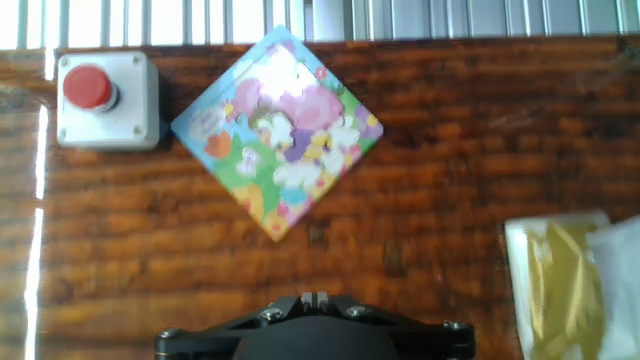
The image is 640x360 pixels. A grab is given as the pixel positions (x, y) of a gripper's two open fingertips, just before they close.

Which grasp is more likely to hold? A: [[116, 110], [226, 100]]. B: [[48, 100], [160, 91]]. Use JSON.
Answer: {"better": "B", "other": "finger_hits_object"}

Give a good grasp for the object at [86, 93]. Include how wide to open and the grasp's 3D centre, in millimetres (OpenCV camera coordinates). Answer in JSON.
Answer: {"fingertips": [[48, 100], [160, 96]], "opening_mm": 90, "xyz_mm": [-178, -63, 370]}

